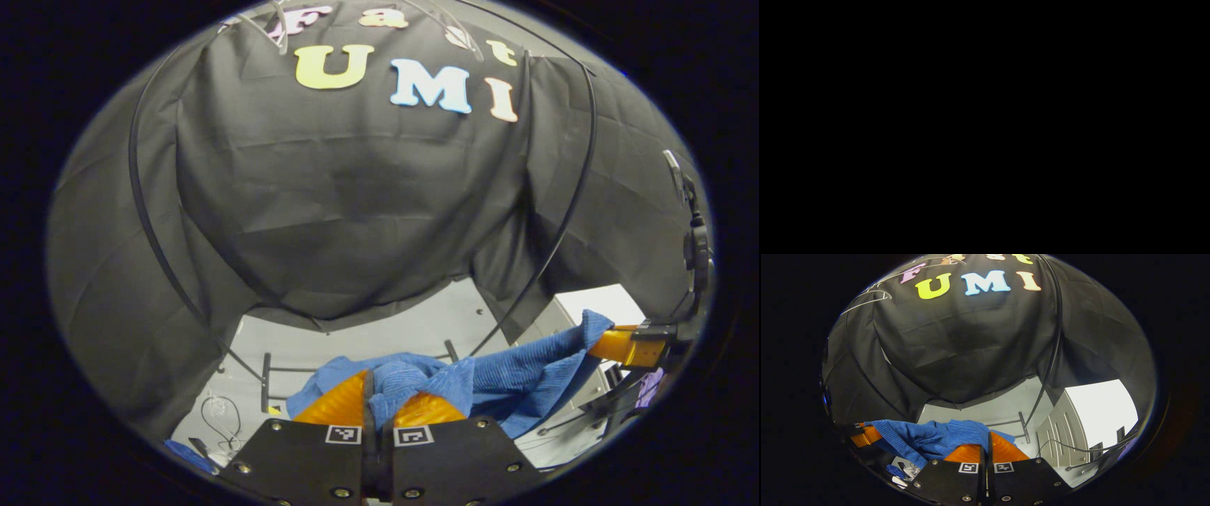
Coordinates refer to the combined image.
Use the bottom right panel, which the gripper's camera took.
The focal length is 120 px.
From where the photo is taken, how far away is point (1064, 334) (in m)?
0.728

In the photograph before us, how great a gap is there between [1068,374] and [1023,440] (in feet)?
2.644

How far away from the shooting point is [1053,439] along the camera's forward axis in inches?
18.12

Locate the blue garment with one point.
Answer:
(926, 434)

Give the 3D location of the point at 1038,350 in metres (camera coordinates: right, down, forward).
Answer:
(0.525, -0.369, 1.005)

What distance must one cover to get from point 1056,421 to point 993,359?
73.4cm

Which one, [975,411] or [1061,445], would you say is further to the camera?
[975,411]

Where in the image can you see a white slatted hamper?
(1077,429)

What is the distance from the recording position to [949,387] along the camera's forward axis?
1069 mm

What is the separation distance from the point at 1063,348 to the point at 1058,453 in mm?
971

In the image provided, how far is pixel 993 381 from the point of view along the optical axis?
45.29 inches

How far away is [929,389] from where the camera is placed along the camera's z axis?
1024mm

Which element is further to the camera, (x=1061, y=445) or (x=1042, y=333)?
(x=1042, y=333)

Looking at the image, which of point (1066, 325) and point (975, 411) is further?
point (975, 411)

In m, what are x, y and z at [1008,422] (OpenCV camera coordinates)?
(0.205, 0.411, 0.965)

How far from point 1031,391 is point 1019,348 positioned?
52.6cm

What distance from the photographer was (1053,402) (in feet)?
3.140

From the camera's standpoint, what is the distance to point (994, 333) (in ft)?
2.600

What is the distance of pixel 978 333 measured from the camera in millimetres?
764
